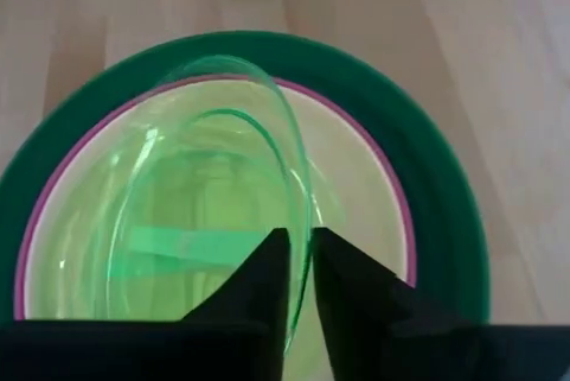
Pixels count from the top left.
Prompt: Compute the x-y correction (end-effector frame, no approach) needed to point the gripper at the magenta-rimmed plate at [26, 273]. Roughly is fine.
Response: Move the gripper 13 centimetres left and 5 centimetres down.

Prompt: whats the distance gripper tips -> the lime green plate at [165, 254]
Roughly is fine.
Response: Estimated at 11 centimetres.

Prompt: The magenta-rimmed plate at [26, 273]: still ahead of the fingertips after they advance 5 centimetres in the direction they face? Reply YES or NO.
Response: YES

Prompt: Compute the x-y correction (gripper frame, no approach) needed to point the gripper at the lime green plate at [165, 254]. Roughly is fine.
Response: The alignment correction needed for the lime green plate at [165, 254] in the gripper frame is 6 centimetres left and 5 centimetres down.

